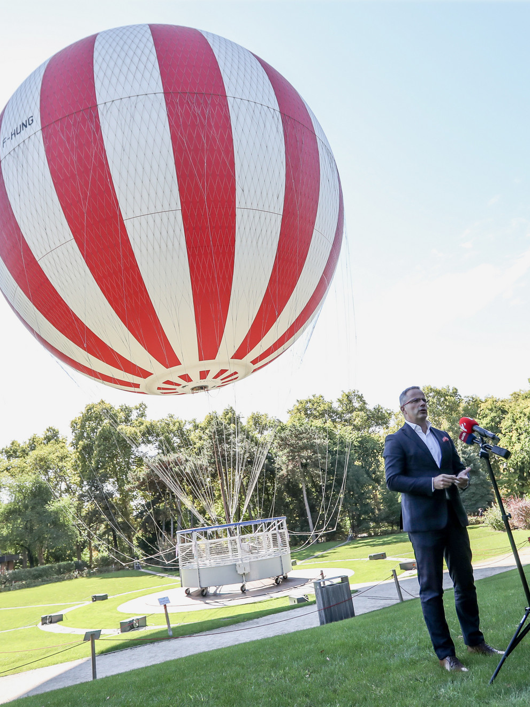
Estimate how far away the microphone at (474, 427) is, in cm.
350.6
